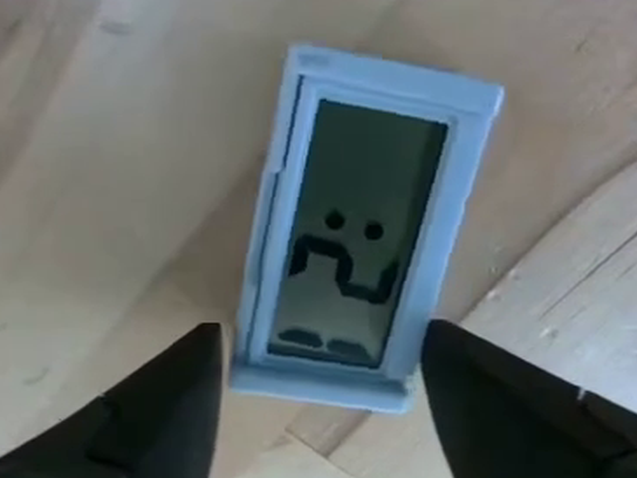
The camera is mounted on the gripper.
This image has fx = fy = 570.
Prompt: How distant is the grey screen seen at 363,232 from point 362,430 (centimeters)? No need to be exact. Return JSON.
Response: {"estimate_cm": 5}

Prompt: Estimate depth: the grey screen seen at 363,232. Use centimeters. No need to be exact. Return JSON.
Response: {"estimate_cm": 10}

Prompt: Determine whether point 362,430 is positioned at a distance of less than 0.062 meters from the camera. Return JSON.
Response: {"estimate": false}

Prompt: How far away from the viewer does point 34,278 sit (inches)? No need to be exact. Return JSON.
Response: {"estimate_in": 4}

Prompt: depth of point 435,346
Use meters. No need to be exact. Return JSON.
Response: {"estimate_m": 0.10}

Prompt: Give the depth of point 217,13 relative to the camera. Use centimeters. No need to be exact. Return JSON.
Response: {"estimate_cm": 10}

